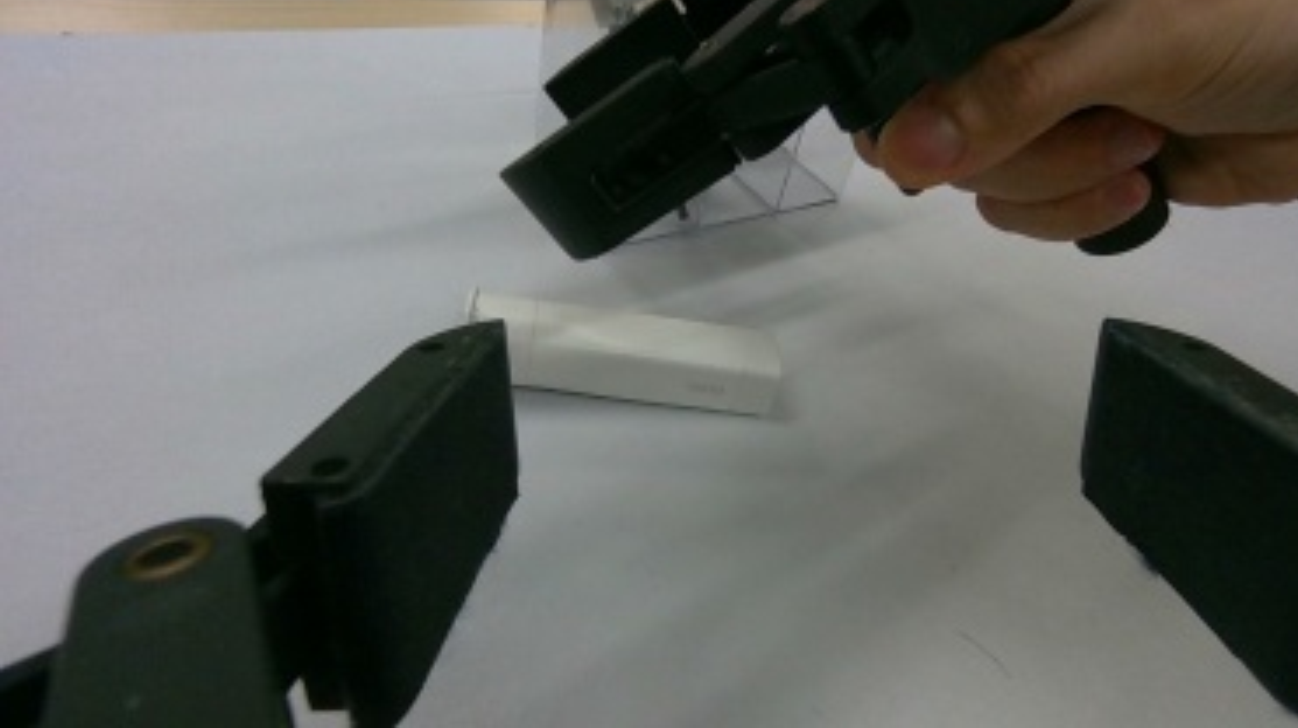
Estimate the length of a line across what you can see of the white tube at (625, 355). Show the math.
Physical span ≈ 2.4 cm
Opposite edges: (620, 400), (631, 313)
Span in pixels = √((631 − 620)² + (400 − 313)²) = 88 px
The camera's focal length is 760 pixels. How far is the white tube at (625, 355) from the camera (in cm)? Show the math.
Distance from the camera = focal length × physical span / span in pixels = 760 × 2.4 / 88 = 20.7 cm
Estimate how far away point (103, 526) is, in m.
0.154
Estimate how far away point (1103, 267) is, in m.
0.356
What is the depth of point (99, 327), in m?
0.193
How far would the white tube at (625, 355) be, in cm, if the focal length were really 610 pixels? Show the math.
Distance from the camera = focal length × physical span / span in pixels = 610 × 2.4 / 88 = 16.6 cm
